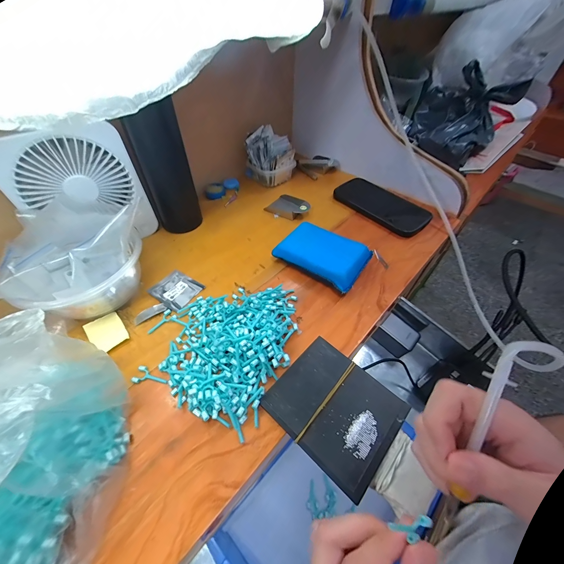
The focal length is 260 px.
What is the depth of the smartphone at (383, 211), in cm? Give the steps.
Edges: (338, 186), (423, 228)
Physical size across the view ≈ 16.4 cm
Apparent size = sqrt((423 - 338)^2 + (228 - 186)^2) = 95 px
Depth = focal length * physical size / apparent size = 260 * 16.4 / 95 = 44.9 cm
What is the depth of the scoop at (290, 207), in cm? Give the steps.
Edges: (264, 210), (310, 205)
Physical size across the view ≈ 7.9 cm
Apparent size = sqrt((310 - 264)^2 + (210 - 205)^2) = 46 px
Depth = focal length * physical size / apparent size = 260 * 7.9 / 46 = 44.7 cm
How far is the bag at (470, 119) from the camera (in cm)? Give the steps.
Edges: (479, 62), (424, 151)
Physical size across the view ≈ 22.4 cm
Apparent size = sqrt((479 - 424)^2 + (151 - 62)^2) = 105 px
Depth = focal length * physical size / apparent size = 260 * 22.4 / 105 = 55.5 cm
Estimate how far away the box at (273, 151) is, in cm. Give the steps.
Edges: (269, 124), (269, 187)
Physical size across the view ≈ 11.9 cm
Apparent size = 187 - 124 = 63 px
Depth = focal length * physical size / apparent size = 260 * 11.9 / 63 = 49.1 cm
